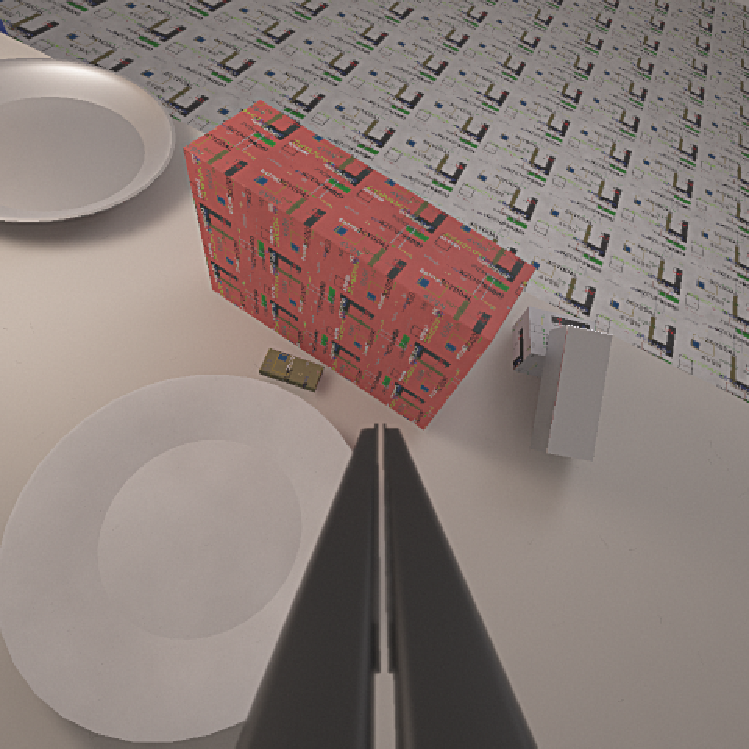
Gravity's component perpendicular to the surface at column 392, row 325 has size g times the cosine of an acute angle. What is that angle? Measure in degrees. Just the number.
90

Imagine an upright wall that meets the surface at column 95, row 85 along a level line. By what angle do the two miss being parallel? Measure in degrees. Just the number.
57

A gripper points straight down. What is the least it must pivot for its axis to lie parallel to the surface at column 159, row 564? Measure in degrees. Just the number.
90

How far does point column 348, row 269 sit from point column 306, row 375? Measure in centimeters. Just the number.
14.1

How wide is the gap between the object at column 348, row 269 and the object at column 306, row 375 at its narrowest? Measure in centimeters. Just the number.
0.6

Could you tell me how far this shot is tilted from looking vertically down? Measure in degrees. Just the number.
29

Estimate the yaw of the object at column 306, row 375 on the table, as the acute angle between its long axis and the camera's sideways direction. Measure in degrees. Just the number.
16

